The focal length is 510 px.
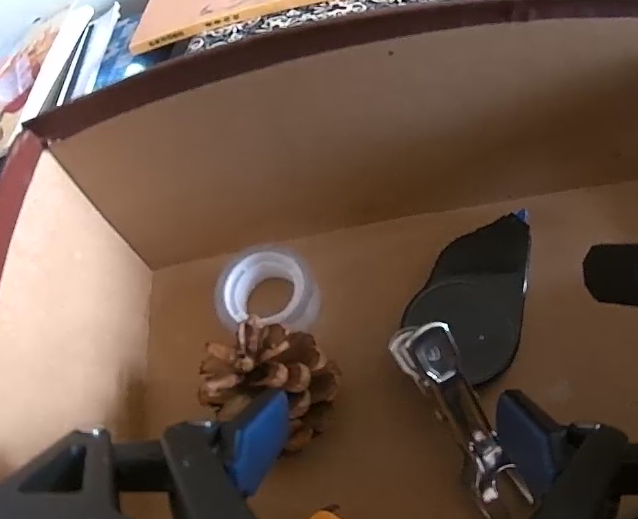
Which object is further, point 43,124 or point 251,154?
point 251,154

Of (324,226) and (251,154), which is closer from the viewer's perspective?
(251,154)

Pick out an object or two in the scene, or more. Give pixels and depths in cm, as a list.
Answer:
- pine cone (268, 364): 16.1 cm
- box (309, 174): 20.3 cm

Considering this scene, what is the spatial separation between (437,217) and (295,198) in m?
0.065

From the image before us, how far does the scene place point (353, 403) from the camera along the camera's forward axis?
19.2 cm

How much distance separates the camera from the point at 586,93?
0.171 meters

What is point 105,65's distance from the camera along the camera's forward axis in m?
0.422

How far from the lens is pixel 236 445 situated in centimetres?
10.1

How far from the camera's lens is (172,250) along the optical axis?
232mm

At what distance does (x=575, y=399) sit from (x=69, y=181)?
0.211 meters

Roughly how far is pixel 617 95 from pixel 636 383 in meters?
0.116

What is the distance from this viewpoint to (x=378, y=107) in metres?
0.177

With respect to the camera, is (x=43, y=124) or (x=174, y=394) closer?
(x=43, y=124)

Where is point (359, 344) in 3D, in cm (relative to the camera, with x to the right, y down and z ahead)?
(1.6, 3.4, 20.4)

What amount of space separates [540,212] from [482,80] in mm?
80

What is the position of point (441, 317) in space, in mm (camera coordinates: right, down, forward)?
(47, 22, 191)

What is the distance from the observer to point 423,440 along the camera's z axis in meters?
0.178

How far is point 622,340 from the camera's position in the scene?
0.178 metres
